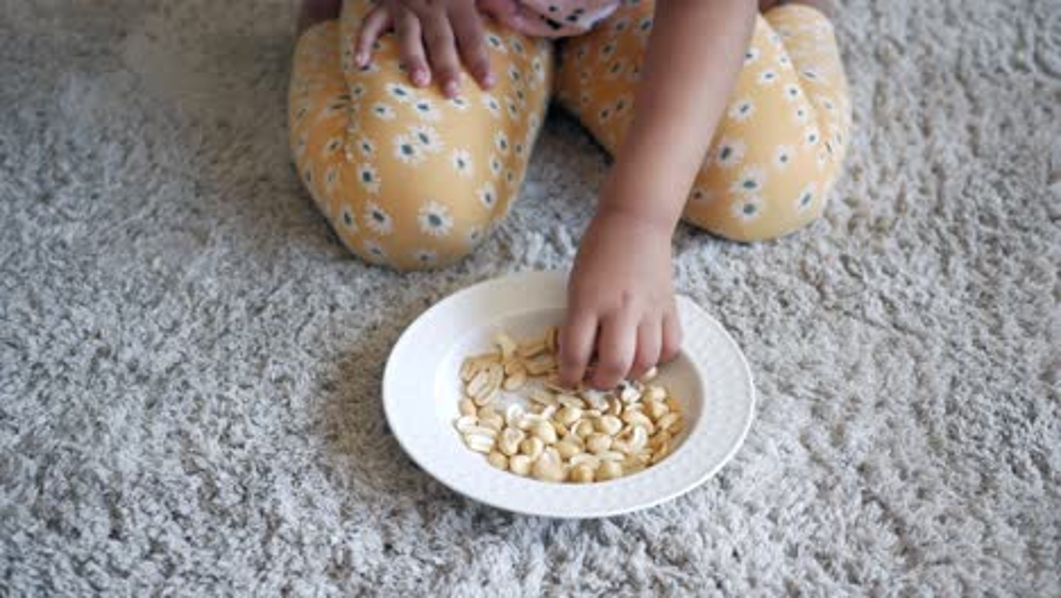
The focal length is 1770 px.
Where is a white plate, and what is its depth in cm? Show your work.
Location: (524, 318)
Endpoints: (384, 377), (747, 422)
Apparent size = √((747 - 384)² + (422 - 377)²) = 366 px
Actual size ≈ 20.5 cm
Distance from the camera = focal length × actual size / apparent size = 1770 × 20.5 / 366 = 99.1 cm
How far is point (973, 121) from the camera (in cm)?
125.3
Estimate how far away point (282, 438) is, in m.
1.013
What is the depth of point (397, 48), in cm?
115.1
